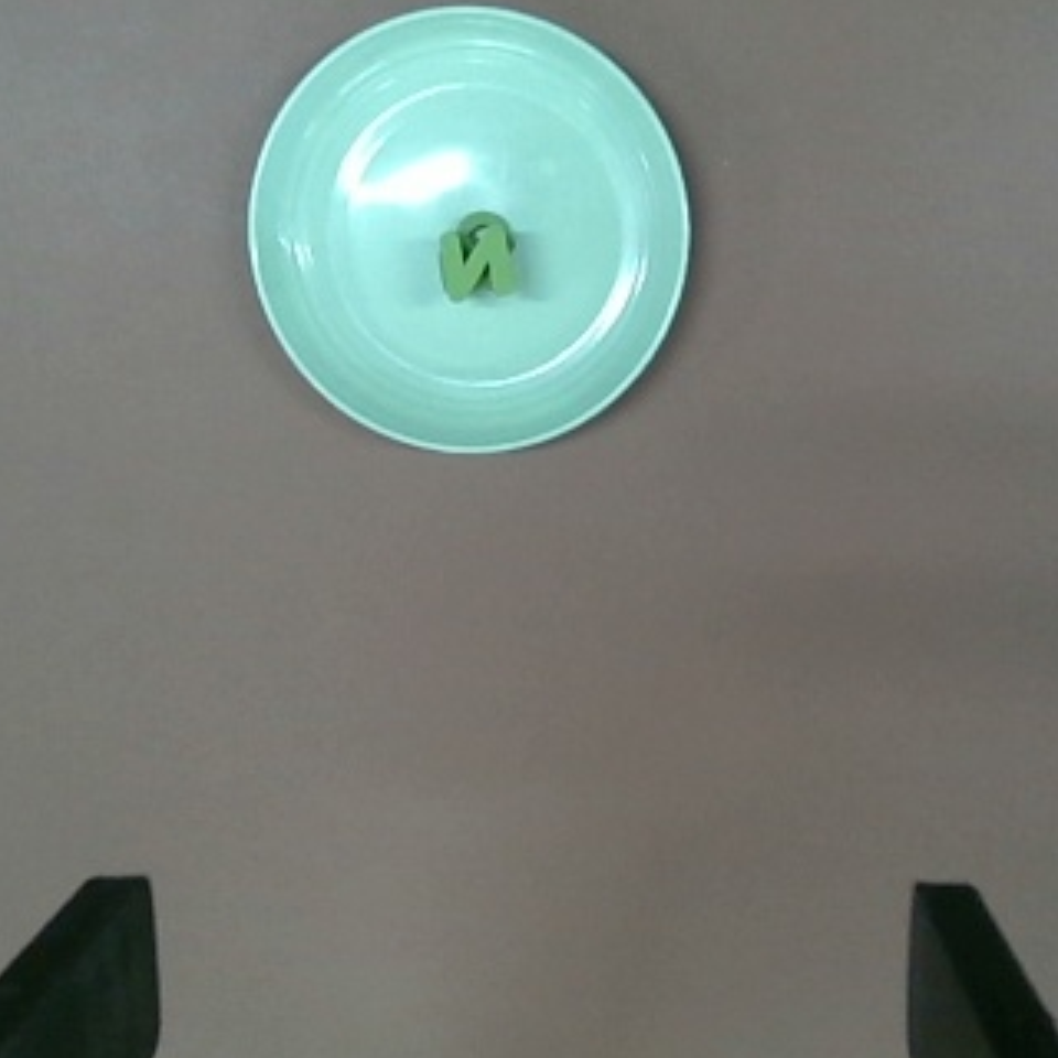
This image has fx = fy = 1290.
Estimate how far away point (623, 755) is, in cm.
64.9
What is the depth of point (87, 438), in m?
0.622
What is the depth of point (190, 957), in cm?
66.8
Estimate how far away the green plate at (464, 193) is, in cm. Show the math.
Real size ~ 20.0 cm
Edge pixels: (469, 8), (469, 451)
Apparent size = 451 - 8 = 443 px
Depth = focal length * real size / apparent size = 1290 * 20.0 / 443 = 58.2 cm
